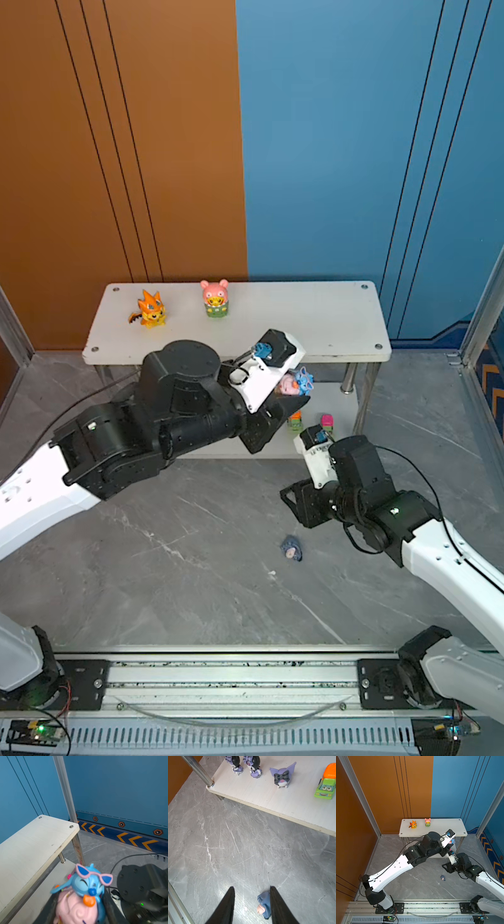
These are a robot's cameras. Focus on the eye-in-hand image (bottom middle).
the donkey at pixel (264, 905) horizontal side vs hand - right
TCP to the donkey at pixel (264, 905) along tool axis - 5.5 cm
